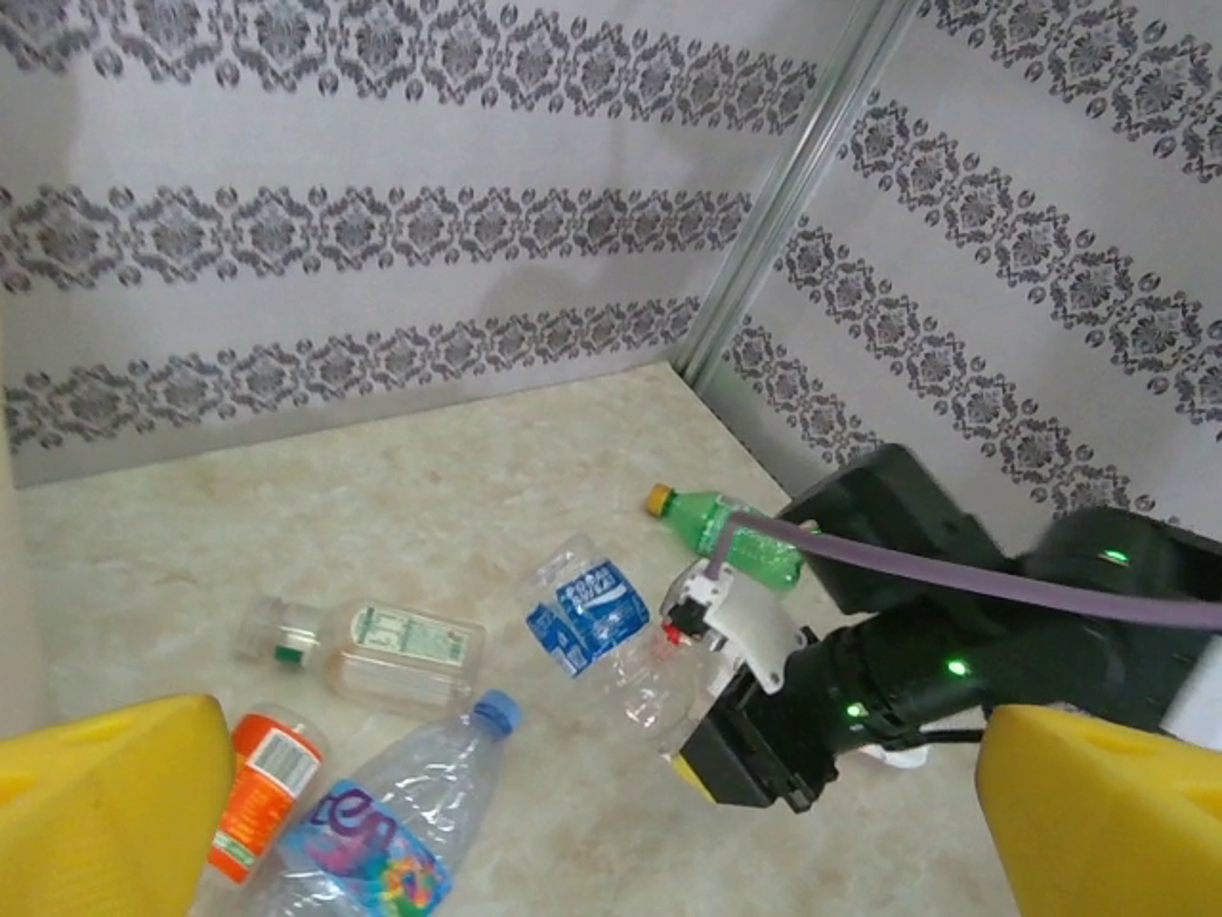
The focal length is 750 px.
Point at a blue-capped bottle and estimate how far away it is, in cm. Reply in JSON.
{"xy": [384, 841], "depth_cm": 42.3}
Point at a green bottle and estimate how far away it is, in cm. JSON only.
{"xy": [694, 516], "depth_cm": 71.4}
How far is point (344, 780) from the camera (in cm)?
44.4
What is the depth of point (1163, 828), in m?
0.065
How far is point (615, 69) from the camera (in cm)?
58.3
